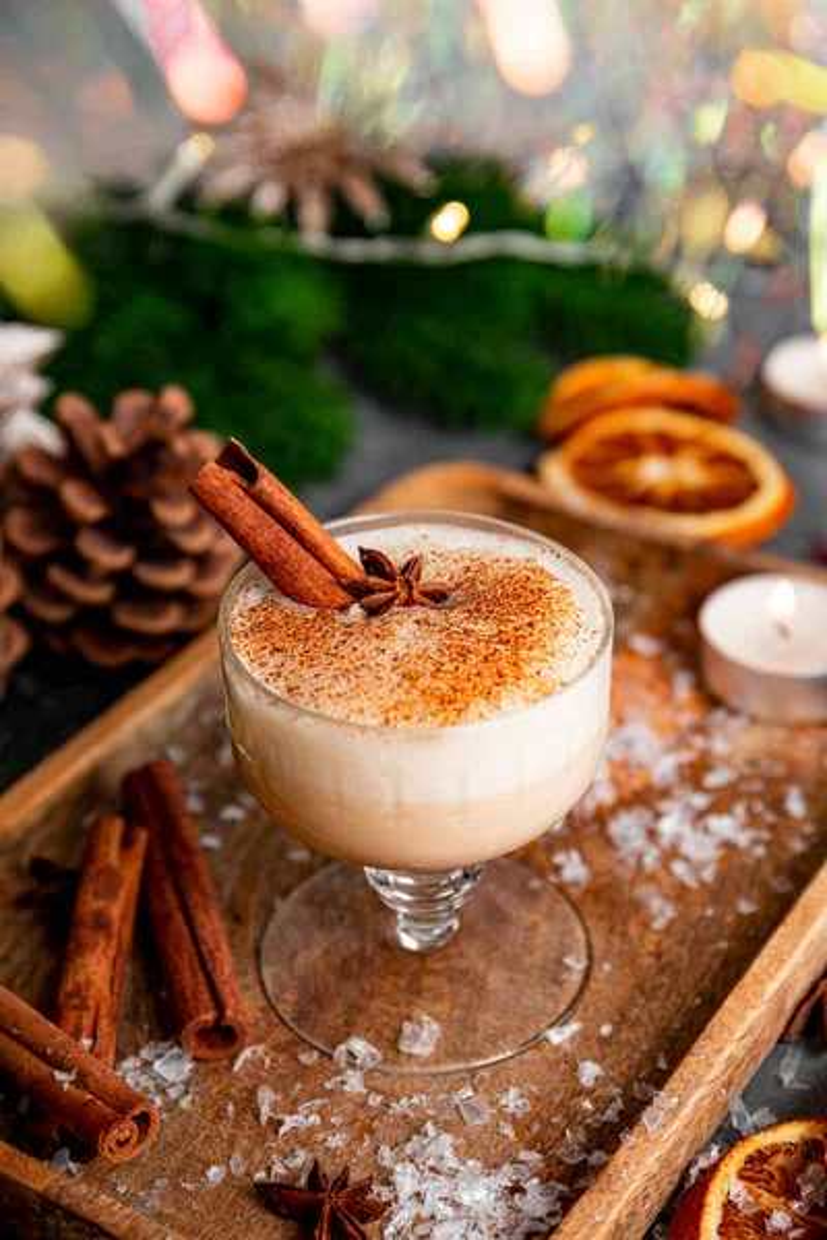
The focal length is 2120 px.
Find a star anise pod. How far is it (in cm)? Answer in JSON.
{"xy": [397, 583], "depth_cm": 44.9}
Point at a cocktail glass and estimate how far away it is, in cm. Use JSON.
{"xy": [422, 854], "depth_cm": 43.4}
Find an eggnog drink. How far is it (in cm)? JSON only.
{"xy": [422, 699], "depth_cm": 41.9}
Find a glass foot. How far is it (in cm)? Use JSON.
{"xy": [443, 984], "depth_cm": 47.8}
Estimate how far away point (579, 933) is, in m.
0.490
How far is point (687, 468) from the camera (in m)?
0.672
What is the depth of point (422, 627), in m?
0.436
